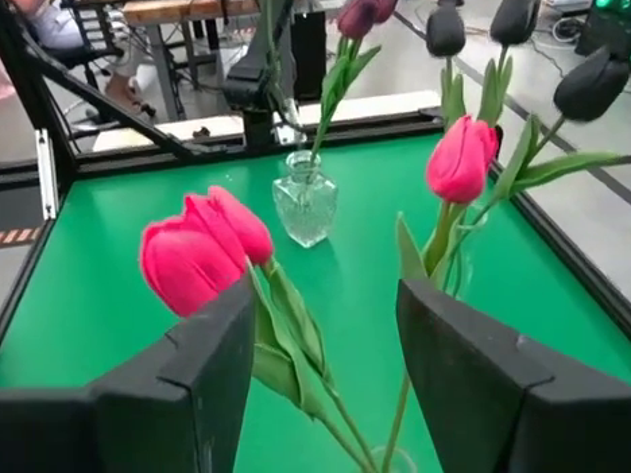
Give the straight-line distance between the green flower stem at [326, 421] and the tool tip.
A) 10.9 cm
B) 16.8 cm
B)
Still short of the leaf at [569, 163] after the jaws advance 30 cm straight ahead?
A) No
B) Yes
A)
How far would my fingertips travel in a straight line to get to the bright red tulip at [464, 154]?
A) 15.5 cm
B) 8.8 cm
A)
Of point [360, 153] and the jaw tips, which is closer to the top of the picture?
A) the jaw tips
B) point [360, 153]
B)
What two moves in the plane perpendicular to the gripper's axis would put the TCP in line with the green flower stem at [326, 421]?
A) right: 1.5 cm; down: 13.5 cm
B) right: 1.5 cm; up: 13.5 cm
A)
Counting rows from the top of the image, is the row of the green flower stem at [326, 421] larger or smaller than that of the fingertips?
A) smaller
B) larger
B)
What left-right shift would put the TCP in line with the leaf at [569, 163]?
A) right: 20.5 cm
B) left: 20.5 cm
A)
